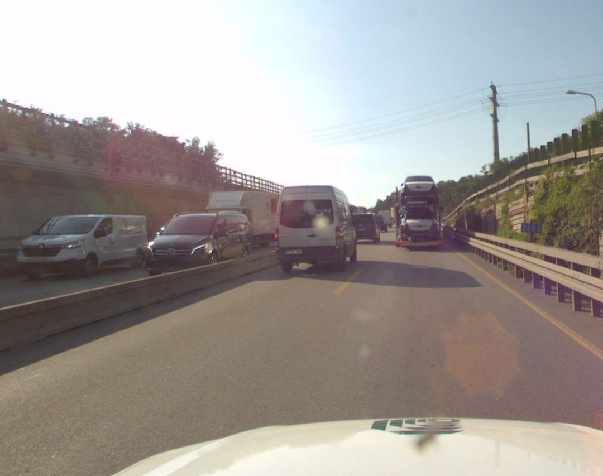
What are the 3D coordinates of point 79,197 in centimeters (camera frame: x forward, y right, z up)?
(2900, -1031, 199)

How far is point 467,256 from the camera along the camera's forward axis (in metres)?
20.9

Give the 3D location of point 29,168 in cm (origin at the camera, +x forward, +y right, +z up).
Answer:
(2404, -1037, 277)

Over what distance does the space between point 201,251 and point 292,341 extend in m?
10.3

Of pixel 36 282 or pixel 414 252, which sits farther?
pixel 414 252

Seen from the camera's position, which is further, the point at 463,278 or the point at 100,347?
the point at 463,278

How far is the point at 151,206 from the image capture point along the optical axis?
118 feet

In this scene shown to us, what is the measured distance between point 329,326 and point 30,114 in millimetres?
20348

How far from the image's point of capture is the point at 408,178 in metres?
25.6

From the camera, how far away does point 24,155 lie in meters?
23.8

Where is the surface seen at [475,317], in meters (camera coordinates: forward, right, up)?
(7.96, 2.69, -1.21)

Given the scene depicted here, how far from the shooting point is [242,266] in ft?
54.6

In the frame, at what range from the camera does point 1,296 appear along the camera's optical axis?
1363cm

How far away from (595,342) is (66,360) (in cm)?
609

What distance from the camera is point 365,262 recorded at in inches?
777

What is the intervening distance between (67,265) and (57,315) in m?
9.51

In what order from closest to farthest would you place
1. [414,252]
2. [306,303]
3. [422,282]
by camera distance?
[306,303] < [422,282] < [414,252]

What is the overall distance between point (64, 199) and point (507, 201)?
66.4 ft

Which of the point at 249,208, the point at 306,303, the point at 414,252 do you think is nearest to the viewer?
the point at 306,303

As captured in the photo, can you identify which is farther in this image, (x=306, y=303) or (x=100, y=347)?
(x=306, y=303)

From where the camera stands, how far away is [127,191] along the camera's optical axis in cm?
3260

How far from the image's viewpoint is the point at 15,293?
14046 mm

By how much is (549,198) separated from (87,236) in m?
13.8
